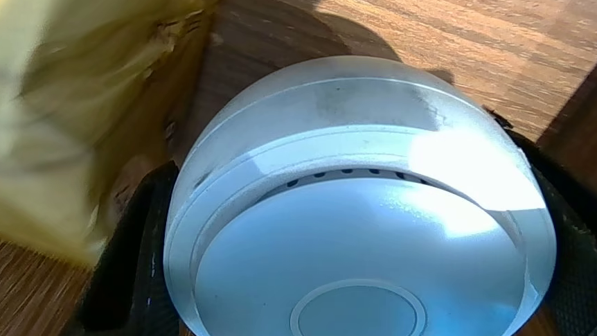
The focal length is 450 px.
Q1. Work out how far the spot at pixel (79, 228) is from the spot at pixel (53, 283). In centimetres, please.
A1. About 4.2 centimeters.

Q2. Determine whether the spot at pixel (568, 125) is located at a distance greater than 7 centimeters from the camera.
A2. Yes.

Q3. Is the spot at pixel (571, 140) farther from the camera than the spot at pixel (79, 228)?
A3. Yes.

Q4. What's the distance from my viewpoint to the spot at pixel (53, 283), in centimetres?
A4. About 15.0 centimeters.

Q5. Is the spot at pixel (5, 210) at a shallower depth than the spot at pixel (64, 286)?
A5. Yes.

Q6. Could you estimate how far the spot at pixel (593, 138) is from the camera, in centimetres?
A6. About 15.1 centimeters.

